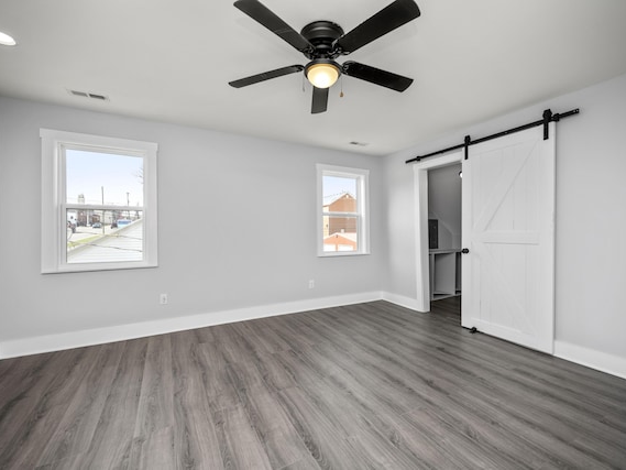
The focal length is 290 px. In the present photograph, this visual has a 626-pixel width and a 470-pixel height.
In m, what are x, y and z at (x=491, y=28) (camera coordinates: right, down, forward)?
(1.19, -1.38, 1.93)

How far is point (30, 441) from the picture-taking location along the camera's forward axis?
1.83 metres

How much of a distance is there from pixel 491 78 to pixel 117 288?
448 cm

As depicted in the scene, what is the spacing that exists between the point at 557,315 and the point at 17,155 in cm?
576

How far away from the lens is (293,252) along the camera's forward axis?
4.60m

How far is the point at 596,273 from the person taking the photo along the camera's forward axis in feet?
8.69

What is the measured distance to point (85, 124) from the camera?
3.37m

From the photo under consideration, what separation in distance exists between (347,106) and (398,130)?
3.65 feet

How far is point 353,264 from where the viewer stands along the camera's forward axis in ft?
16.8

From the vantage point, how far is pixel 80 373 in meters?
2.70

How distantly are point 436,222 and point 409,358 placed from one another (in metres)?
3.61

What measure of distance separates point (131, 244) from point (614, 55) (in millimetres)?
5023

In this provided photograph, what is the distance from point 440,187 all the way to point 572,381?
4036 millimetres

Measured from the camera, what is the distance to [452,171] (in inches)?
207

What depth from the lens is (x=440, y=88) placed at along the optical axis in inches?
110

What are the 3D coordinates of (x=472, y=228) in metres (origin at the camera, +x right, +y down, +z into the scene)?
(2.06, -0.08, 3.72)

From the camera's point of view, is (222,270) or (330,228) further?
(330,228)

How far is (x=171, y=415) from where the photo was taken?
6.79ft

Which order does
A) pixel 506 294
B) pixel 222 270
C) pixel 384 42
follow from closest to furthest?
1. pixel 384 42
2. pixel 506 294
3. pixel 222 270

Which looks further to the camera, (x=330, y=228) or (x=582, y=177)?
(x=330, y=228)

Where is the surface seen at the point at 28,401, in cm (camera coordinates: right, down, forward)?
(-214, 125, 228)

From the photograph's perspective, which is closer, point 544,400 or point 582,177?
point 544,400

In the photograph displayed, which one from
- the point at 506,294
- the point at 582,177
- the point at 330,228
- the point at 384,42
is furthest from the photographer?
the point at 330,228
